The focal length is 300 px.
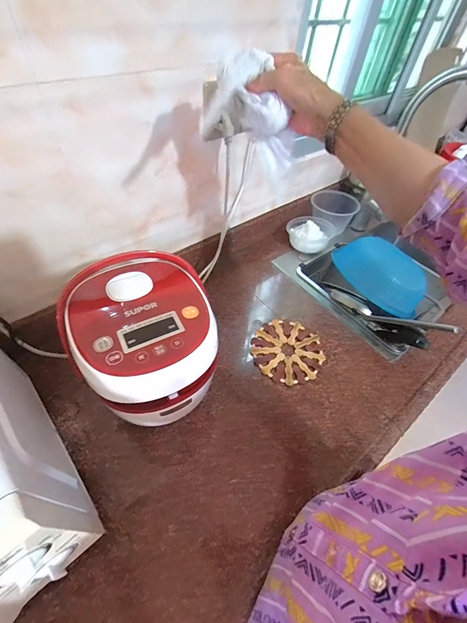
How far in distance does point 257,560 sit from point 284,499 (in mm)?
89

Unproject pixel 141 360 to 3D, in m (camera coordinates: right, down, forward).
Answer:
(-0.112, 0.060, 0.361)

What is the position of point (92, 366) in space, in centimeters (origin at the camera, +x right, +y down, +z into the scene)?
(-17.0, 6.6, 35.5)

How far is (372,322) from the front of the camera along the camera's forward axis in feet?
2.31

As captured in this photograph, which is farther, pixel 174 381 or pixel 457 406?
pixel 457 406

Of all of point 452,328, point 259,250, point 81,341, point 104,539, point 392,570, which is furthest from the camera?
point 259,250

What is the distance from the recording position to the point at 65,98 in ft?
1.29

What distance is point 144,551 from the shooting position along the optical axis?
1.407ft

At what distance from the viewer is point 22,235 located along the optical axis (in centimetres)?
47.2

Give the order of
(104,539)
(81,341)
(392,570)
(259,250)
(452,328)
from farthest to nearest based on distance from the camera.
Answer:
(259,250) → (452,328) → (104,539) → (81,341) → (392,570)

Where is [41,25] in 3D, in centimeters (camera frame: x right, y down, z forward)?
(-21.9, -32.7, 33.7)

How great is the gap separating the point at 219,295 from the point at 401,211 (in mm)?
471

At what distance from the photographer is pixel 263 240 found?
2.834ft

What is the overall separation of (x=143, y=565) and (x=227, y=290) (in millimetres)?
545

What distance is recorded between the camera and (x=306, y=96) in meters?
0.33

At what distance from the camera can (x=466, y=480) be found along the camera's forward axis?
0.650 feet

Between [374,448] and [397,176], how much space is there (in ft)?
1.51

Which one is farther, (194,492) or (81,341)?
(194,492)

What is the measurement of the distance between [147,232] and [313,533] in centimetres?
56.4

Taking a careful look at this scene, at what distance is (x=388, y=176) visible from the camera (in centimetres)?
32.5

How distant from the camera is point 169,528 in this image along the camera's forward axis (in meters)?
0.45

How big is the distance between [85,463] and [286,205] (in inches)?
31.21

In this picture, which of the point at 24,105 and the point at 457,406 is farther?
the point at 457,406
